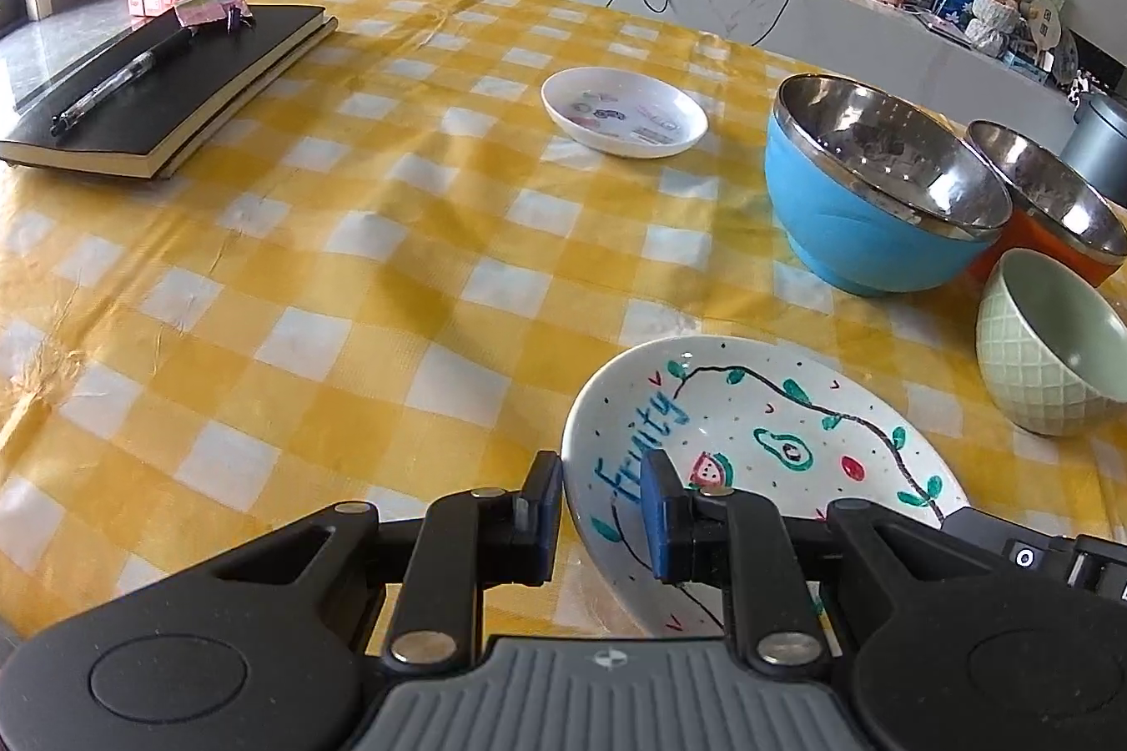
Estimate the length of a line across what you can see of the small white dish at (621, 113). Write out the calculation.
True size ≈ 9.6 cm
Edges: (542, 97), (707, 130)
Size in the image = √((707 − 542)² + (130 − 97)²) = 168 px
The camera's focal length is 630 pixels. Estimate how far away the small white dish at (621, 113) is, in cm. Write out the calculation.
Distance = focal length × true size / size in the image = 630 × 9.6 / 168 = 36.0 cm
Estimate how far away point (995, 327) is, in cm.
22.8
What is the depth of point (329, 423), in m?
0.182
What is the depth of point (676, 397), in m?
0.200
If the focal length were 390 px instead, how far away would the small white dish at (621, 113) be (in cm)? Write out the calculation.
Distance = focal length × true size / size in the image = 390 × 9.6 / 168 = 22.3 cm
